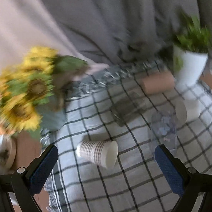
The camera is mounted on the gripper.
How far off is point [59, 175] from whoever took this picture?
Maybe 0.295 metres.
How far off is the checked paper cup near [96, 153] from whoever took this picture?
Maybe 0.256 metres.
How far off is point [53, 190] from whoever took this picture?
Maybe 0.263 metres.
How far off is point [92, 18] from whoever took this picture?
Maybe 0.286 metres.
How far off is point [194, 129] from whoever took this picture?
Maybe 0.283 metres.
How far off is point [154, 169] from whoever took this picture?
Maybe 0.255 metres.
